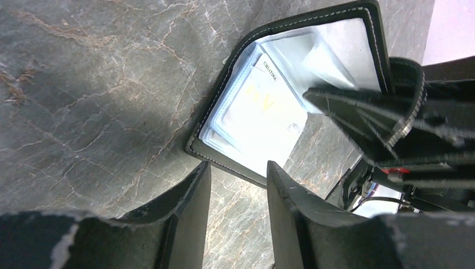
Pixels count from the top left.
to get centred horizontally in the frame, the wallet near (319,49) needs to go left.
On the horizontal axis of the image, the black card holder near (306,21) is positioned relative to the gripper on the right.
